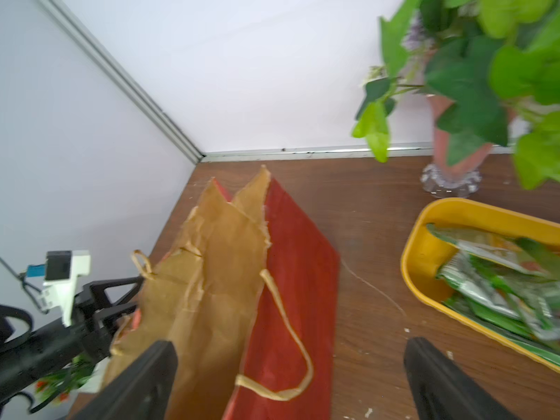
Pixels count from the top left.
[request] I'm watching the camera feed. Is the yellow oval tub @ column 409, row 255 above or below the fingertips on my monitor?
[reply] Above
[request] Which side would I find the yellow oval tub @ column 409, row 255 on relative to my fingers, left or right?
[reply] Right
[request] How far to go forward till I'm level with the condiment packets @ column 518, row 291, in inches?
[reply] 6.0 inches
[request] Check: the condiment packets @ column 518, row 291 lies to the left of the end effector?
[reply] No
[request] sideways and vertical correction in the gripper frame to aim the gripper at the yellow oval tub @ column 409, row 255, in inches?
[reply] 7.7 inches right, then 5.2 inches down
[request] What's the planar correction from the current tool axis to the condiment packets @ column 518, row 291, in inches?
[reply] 11.2 inches right, then 4.7 inches down
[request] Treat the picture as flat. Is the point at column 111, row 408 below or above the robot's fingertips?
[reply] Below
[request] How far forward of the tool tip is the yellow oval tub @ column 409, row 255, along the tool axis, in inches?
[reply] 9.3 inches
